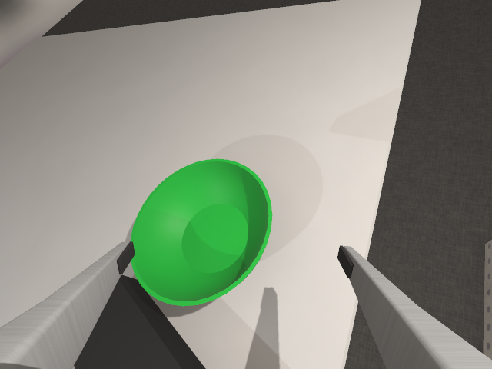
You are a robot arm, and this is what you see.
Prompt: to point at the spot at (388, 11) how must the gripper move in left right and up down
Round it. Say it as you would aloud.
Response: right by twenty centimetres, up by sixteen centimetres

Prompt: Gripper needs to go left or right to reach the bowl at (201, 232)?
Response: left

Prompt: whats the distance to the spot at (361, 219) from the gripper fingers
Round it. Say it as you would aloud.
Response: thirteen centimetres

Prompt: Tool tip moves 20 centimetres along its heading. Still short of the bowl at (201, 232) afterwards? True or false?
Response: false

Prompt: Check the wrist cam and decide if the hand goes up or down to aim at the spot at (28, 261).
Response: down

